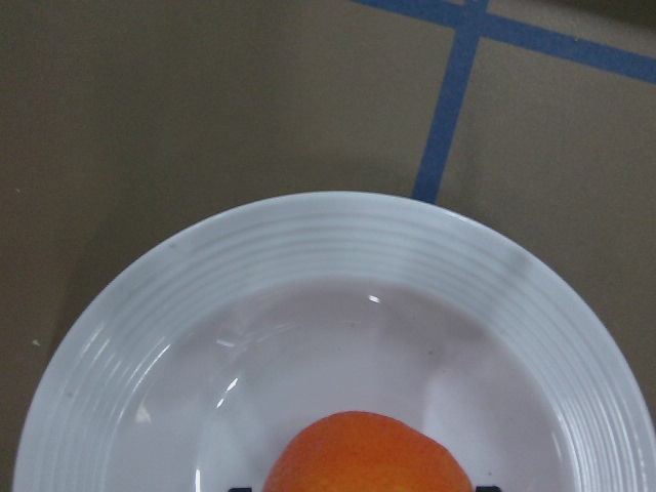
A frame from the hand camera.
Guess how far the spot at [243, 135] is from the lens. Approximately 19.3 cm.
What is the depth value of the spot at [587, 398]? Approximately 16.0 cm.
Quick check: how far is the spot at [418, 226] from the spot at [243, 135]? Approximately 8.3 cm.
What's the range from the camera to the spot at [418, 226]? Approximately 15.7 cm.
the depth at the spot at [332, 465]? Approximately 13.2 cm.
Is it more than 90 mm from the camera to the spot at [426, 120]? Yes.
